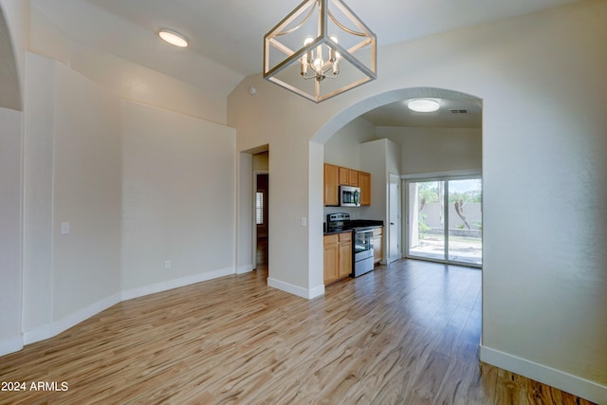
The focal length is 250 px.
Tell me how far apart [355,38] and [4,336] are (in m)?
4.53

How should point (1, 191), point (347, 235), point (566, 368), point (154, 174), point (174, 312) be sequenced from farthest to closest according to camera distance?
point (347, 235) → point (154, 174) → point (174, 312) → point (1, 191) → point (566, 368)

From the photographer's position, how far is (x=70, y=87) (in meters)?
2.75

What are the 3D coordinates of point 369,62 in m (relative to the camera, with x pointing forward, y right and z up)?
(3.06, 0.81, 1.72)

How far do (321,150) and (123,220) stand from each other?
119 inches

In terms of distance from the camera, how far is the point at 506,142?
2107 mm

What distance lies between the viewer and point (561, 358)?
190 centimetres

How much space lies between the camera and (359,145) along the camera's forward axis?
6.05 metres

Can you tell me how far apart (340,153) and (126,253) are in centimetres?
423

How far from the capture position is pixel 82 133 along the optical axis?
9.57 feet

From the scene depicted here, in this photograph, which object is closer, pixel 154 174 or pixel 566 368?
pixel 566 368

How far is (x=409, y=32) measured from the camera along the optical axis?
2520 millimetres

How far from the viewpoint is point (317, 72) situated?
1921 millimetres

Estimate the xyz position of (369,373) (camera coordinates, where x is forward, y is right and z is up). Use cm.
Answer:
(205, 54, -140)

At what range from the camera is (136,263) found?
11.9 ft

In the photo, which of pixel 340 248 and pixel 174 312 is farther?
pixel 340 248

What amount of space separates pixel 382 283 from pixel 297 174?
2.42 meters

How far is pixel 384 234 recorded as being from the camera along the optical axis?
5.70 metres

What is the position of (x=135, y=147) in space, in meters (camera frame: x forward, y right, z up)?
(3.61, -2.44, 0.80)

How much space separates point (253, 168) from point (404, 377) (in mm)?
4206

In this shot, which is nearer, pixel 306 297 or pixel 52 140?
pixel 52 140

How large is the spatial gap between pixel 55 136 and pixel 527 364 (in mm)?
4875

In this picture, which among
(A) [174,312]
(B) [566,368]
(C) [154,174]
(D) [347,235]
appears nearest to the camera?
(B) [566,368]
